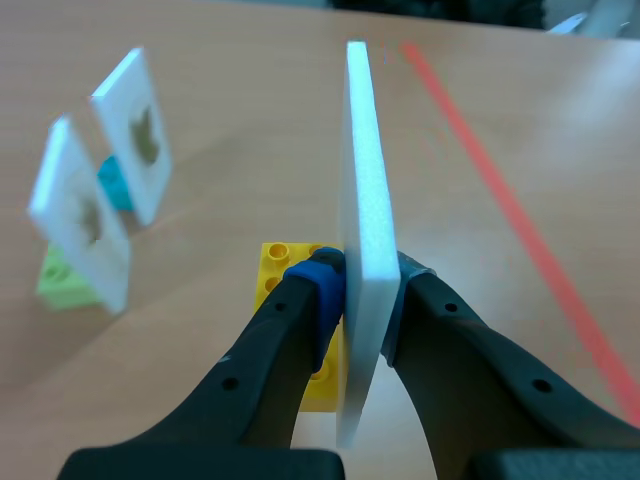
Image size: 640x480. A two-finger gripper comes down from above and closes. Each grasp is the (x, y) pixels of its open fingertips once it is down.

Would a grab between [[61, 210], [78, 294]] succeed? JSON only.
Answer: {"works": false, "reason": "finger_hits_object"}

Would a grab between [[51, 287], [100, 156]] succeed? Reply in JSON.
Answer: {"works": true}

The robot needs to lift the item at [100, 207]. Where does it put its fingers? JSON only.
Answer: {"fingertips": [[16, 272], [127, 162]]}

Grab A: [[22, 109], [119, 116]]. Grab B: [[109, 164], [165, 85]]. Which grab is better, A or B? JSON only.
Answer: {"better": "B", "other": "finger_hits_object"}

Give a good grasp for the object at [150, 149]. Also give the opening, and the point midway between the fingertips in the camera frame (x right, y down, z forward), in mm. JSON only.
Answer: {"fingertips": [[100, 163], [154, 83]], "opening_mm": 81, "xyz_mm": [-113, -76, 229]}

